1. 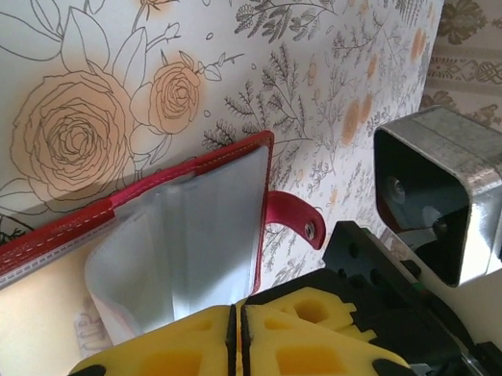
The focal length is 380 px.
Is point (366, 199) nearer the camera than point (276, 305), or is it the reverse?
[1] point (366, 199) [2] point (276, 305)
2
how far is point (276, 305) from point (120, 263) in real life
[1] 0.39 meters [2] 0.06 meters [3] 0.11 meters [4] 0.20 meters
2
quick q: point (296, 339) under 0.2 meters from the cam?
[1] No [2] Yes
2
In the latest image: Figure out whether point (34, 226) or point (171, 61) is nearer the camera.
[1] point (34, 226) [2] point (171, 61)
1
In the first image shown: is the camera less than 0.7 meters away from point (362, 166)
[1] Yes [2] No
1
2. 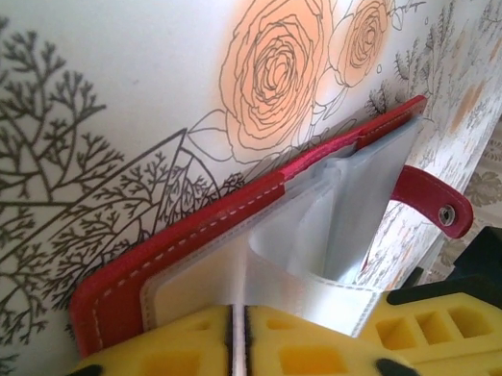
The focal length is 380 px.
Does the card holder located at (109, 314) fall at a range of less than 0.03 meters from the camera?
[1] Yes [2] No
2
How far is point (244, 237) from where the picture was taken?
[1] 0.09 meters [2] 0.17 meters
1
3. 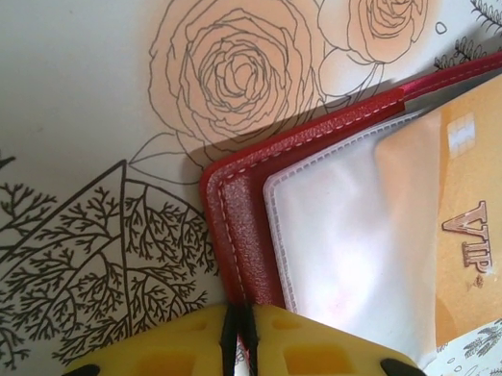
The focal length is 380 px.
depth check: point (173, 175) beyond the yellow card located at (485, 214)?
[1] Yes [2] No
2
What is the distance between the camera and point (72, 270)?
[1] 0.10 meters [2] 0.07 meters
2
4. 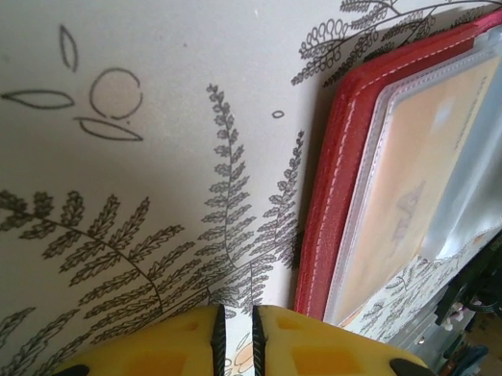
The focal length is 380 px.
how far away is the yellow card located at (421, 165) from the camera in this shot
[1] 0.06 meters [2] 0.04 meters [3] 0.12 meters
3
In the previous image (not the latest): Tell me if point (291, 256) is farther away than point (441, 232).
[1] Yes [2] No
2
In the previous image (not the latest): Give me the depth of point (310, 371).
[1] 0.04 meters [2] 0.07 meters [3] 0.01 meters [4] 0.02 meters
2
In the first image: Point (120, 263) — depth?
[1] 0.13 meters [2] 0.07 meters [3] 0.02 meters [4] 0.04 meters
1
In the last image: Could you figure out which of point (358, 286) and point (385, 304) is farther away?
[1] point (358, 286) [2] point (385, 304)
2
